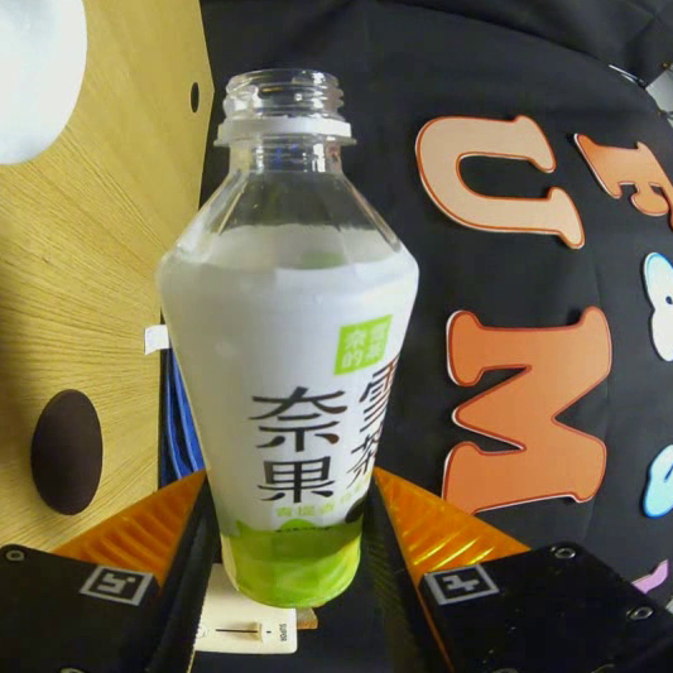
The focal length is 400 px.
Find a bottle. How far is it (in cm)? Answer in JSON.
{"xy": [285, 269], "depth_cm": 7.2}
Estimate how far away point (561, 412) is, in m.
0.474
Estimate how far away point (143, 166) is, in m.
0.369
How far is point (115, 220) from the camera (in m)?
0.316
